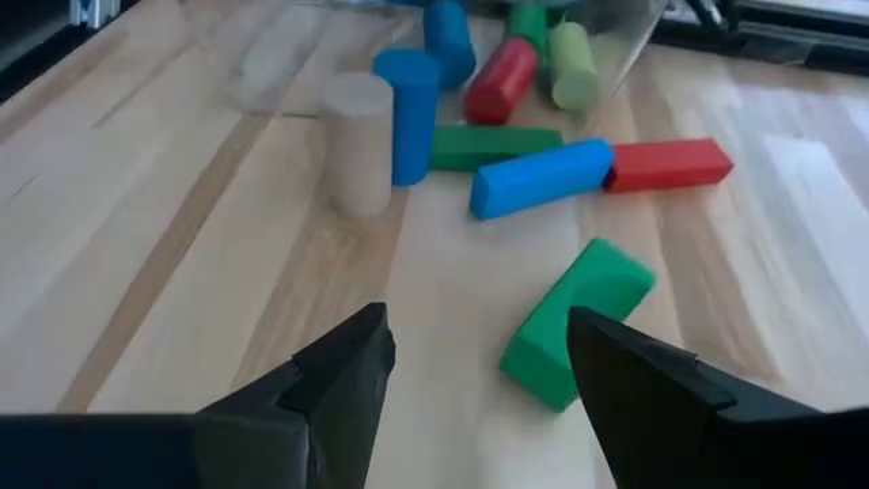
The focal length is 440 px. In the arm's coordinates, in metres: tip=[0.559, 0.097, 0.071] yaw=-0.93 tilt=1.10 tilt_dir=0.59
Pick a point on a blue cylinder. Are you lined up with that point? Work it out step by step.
Blue cylinder: at (409, 68)
Where the gripper would land if it went straight down: (453, 424)
Gap right in the image ~ -0.025 m
Gap up in the image ~ 0.126 m
Image right, in the arm's axes = (cos(yaw), sin(yaw)) = (cos(-0.93), sin(-0.93)) = (0.598, -0.802)
Image up, in the arm's axes = (-sin(yaw), cos(yaw)) = (0.802, 0.598)
Move = gap right * image right + gap up * image up = -0.025 * (0.598, -0.802) + 0.126 * (0.802, 0.598) = (0.086, 0.095) m
Target = tip + move = (0.559, 0.097) + (0.086, 0.095) = (0.645, 0.192) m
Length of the move = sqrt(0.086**2 + 0.095**2) = 0.128 m
Lined up (within 0.02 m)? 0.128 >= 0.02, so no
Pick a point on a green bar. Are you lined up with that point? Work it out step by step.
Green bar: at (469, 147)
Where the gripper would land if it went straight down: (453, 424)
Gap right in the image ~ 0.008 m
Gap up in the image ~ 0.135 m
Image right, in the arm's axes = (cos(yaw), sin(yaw)) = (cos(-0.93), sin(-0.93)) = (0.598, -0.802)
Image up, in the arm's axes = (-sin(yaw), cos(yaw)) = (0.802, 0.598)
Move = gap right * image right + gap up * image up = 0.008 * (0.598, -0.802) + 0.135 * (0.802, 0.598) = (0.113, 0.074) m
Target = tip + move = (0.559, 0.097) + (0.113, 0.074) = (0.672, 0.171) m
Length of the move = sqrt(0.113**2 + 0.074**2) = 0.135 m
Lined up (within 0.02 m)? 0.135 >= 0.02, so no
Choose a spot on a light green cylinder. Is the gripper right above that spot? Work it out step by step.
Light green cylinder: at (572, 61)
Where the gripper would land if it went straight down: (453, 424)
Gap right in the image ~ 0.070 m
Gap up in the image ~ 0.200 m
Image right, in the arm's axes = (cos(yaw), sin(yaw)) = (cos(-0.93), sin(-0.93)) = (0.598, -0.802)
Image up, in the arm's axes = (-sin(yaw), cos(yaw)) = (0.802, 0.598)
Move = gap right * image right + gap up * image up = 0.070 * (0.598, -0.802) + 0.200 * (0.802, 0.598) = (0.202, 0.063) m
Target = tip + move = (0.559, 0.097) + (0.202, 0.063) = (0.761, 0.160) m
Length of the move = sqrt(0.202**2 + 0.063**2) = 0.212 m
Lined up (within 0.02 m)? 0.212 >= 0.02, so no
